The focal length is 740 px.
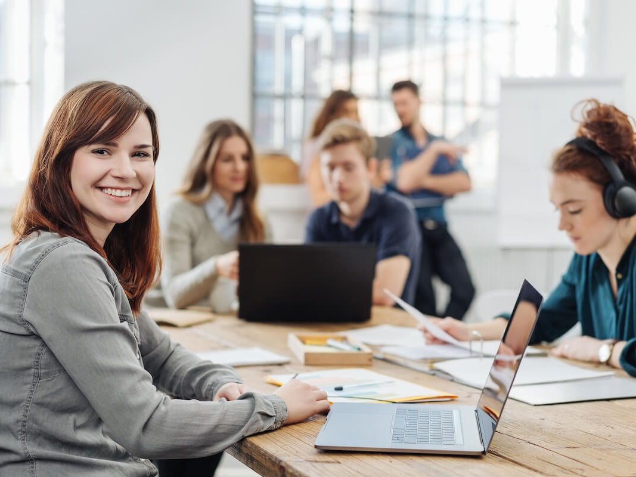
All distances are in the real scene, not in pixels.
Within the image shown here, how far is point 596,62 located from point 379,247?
11.3ft

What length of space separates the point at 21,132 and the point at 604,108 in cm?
347

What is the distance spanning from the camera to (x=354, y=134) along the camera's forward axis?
9.38 feet

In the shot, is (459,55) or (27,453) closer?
(27,453)

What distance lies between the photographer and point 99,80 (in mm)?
1313

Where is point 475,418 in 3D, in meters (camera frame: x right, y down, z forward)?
(0.27, 0.31, 1.26)

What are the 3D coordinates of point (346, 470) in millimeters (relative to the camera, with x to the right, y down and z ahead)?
(40, 320, 1021)

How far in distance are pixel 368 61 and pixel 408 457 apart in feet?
13.7

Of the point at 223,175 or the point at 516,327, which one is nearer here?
the point at 516,327

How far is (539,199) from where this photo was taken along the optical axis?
445 centimetres

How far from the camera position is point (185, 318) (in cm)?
236

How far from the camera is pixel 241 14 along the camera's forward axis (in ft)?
14.8

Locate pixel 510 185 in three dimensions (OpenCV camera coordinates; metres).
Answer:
(1.16, -0.32, 4.46)

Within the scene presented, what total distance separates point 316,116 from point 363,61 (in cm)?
85

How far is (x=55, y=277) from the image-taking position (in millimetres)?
1113

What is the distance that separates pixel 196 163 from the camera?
297 cm

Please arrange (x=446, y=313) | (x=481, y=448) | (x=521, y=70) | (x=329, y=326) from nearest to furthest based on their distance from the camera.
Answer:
(x=481, y=448), (x=329, y=326), (x=446, y=313), (x=521, y=70)

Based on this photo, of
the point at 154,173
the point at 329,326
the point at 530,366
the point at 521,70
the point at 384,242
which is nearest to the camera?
the point at 154,173

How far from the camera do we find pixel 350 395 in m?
1.41

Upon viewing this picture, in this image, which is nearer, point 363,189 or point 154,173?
point 154,173

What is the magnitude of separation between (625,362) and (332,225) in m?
1.51

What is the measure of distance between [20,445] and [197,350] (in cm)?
81

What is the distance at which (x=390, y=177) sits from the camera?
437 centimetres
